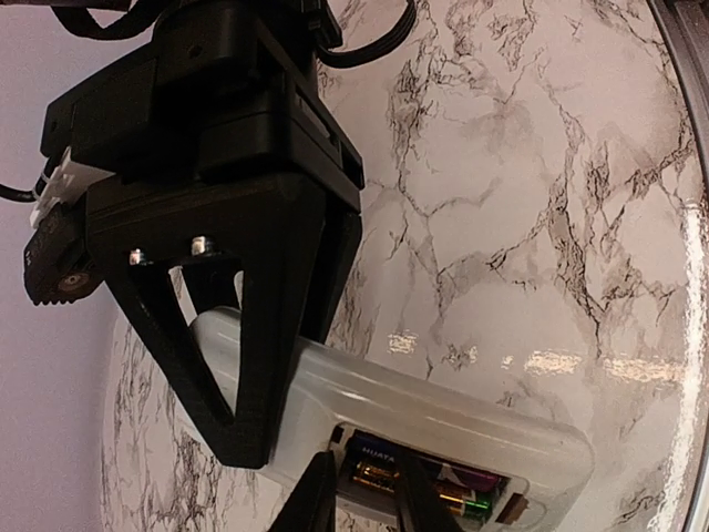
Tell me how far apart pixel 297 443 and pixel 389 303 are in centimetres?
15.5

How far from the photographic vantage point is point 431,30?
0.287 metres

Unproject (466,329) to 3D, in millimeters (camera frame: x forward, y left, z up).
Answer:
(209, -61, -32)

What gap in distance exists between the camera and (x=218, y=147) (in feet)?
0.217

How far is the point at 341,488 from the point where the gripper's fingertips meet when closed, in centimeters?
1.1

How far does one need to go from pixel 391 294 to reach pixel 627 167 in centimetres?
16.9

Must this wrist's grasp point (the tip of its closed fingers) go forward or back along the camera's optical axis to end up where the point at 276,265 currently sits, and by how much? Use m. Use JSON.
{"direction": "back", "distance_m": 0.017}

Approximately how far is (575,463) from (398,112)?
0.897 ft

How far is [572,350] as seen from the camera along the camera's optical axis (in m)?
0.172

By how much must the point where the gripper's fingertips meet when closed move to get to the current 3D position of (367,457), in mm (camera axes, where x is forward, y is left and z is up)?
(0, -1, 3)

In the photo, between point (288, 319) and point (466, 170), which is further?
point (466, 170)

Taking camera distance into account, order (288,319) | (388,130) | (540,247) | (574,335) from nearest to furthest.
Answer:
1. (288,319)
2. (574,335)
3. (540,247)
4. (388,130)

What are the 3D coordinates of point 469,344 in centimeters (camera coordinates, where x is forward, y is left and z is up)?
(20.6, -6.2, -4.0)

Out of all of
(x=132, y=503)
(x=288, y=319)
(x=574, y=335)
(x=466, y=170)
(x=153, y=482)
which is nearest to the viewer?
(x=288, y=319)

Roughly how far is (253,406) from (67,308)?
605mm

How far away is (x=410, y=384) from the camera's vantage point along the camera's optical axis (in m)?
0.096

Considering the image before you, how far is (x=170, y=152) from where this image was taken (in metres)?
0.069

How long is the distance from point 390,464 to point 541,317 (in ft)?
0.436

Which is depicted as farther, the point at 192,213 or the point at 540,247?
the point at 540,247

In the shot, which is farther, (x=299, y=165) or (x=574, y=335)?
(x=574, y=335)

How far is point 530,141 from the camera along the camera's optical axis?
0.213 metres

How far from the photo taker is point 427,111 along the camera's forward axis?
0.874ft

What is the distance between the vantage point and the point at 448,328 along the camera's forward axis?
21.6 centimetres

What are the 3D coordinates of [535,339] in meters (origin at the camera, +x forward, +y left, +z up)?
(0.184, -0.094, -0.035)

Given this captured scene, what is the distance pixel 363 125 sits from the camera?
301 millimetres

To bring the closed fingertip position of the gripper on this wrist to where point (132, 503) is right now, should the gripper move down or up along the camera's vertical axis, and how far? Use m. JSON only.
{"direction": "down", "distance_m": 0.269}

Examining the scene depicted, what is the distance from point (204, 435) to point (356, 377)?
0.048 meters
